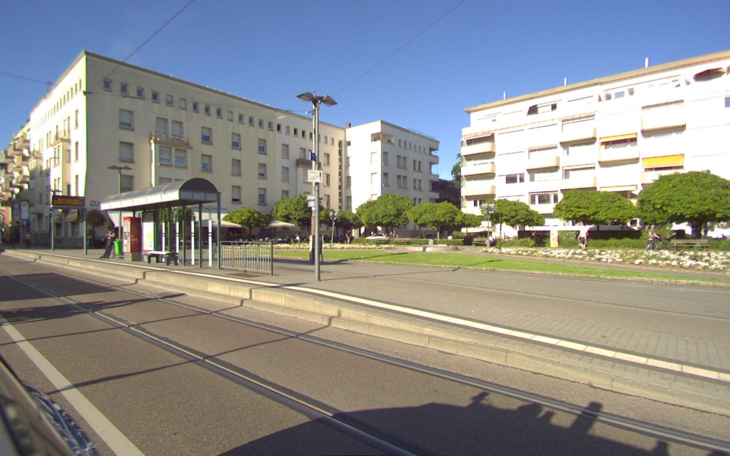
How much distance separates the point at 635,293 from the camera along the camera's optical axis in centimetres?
917

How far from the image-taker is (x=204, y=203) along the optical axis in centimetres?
1346

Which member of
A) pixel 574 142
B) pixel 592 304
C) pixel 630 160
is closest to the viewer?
pixel 592 304

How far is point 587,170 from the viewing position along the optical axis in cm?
4452

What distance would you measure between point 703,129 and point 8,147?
9991cm

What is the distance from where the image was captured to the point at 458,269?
49.5ft

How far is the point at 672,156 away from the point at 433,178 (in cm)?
3699

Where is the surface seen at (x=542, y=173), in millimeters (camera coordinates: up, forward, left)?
(6524, 47283, -22860)

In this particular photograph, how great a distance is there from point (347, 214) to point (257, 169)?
13737 millimetres

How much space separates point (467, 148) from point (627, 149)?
59.5ft

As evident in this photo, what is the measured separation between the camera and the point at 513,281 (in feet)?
37.2

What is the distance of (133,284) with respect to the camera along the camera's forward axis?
37.8 feet

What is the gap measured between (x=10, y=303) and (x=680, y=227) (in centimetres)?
5049

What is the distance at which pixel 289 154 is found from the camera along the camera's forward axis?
54.9 meters

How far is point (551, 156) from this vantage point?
155ft

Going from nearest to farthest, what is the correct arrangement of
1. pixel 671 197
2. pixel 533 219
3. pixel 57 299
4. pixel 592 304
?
pixel 592 304 → pixel 57 299 → pixel 671 197 → pixel 533 219

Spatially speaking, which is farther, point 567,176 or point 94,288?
point 567,176

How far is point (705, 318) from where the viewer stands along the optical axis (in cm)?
646

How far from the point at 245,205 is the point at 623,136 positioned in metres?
45.1

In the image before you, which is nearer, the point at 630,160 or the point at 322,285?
the point at 322,285

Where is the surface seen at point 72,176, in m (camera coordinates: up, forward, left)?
(5.09, 39.65, 29.96)

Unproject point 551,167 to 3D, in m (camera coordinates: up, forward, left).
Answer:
(7.03, 45.93, -23.23)

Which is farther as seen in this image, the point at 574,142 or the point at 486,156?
the point at 486,156
